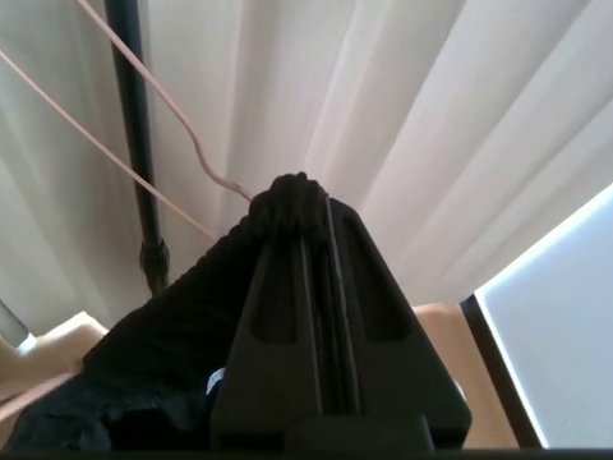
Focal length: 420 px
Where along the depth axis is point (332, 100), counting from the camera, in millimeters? Depth: 648 millimeters.
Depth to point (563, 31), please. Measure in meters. Approximately 0.612 meters.
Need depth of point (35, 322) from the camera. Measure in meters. Maybe 1.055 meters.
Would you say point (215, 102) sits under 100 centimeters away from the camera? Yep.
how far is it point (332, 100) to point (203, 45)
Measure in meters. approx 0.212 meters
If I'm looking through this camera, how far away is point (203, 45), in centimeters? Its depth is about 53.7 centimeters.
